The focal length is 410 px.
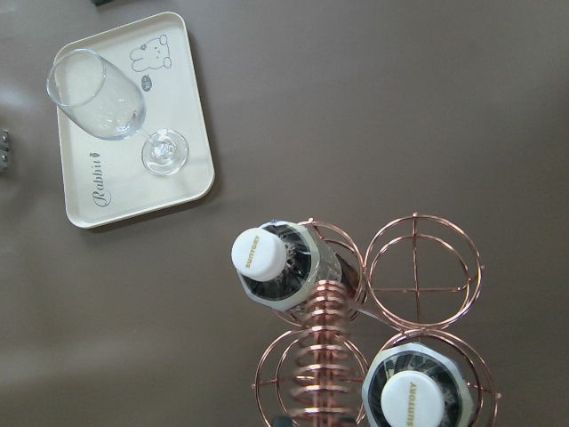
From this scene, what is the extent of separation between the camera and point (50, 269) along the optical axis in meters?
0.585

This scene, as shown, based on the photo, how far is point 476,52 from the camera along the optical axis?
0.531 m

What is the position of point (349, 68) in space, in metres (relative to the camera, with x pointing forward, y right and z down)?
(0.559, 0.088, -0.200)

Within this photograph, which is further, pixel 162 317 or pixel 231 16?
pixel 231 16

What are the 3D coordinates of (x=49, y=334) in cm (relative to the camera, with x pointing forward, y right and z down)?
(56.8, -32.4, 16.3)

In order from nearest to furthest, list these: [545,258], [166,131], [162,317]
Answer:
[545,258], [162,317], [166,131]

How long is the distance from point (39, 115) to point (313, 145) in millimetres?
430

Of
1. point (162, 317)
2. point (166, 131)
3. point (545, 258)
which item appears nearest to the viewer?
point (545, 258)

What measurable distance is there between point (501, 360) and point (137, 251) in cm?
47.3

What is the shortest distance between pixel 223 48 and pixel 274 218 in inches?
10.40

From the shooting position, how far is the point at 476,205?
1.635 ft

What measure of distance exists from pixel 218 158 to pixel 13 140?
0.336 m

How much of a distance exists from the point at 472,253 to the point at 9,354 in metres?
0.629

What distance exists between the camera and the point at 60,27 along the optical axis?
2.173 ft

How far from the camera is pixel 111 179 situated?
593 millimetres

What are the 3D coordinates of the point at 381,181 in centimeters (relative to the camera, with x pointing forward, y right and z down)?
(52.4, 12.3, -4.3)

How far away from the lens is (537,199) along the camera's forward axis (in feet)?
1.597

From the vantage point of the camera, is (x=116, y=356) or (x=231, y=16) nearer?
(x=116, y=356)

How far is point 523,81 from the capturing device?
20.22 inches

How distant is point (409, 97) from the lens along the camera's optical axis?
1.760ft

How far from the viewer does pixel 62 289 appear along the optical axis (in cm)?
57.7

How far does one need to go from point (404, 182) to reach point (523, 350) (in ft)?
0.765
